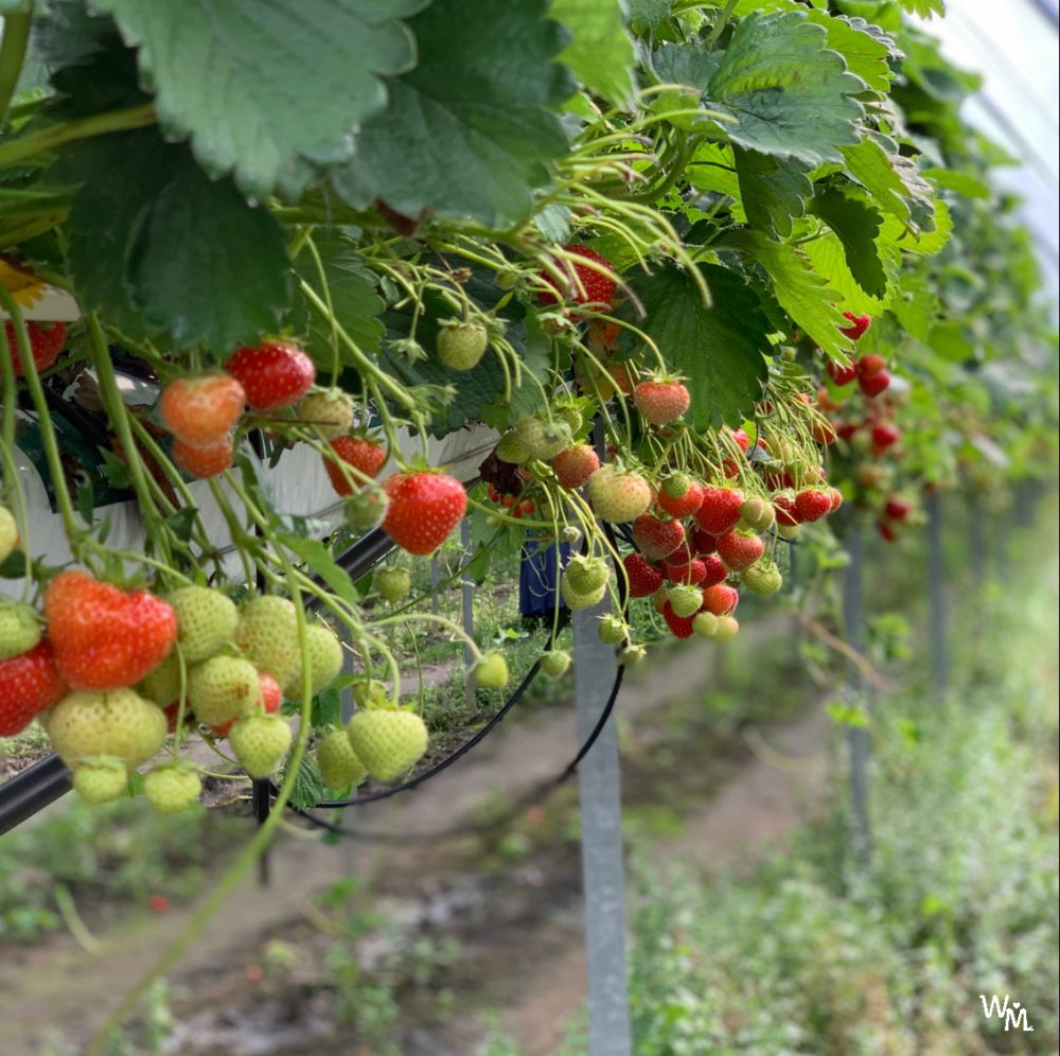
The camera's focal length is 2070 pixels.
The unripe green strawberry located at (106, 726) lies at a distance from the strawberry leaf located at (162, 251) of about 17.1 cm.
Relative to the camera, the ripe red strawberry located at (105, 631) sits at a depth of 72.4 cm.
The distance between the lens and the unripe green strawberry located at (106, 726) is 73.8 cm.
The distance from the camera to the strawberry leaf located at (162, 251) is 73.8 cm.
